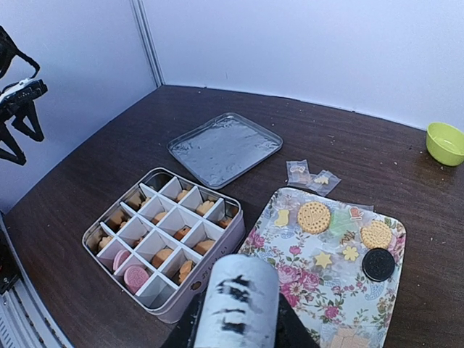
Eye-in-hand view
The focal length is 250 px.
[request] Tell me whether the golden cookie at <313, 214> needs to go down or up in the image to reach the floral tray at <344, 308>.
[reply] down
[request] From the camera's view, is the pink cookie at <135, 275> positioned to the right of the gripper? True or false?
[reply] false
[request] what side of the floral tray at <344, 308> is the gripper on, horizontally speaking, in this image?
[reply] left
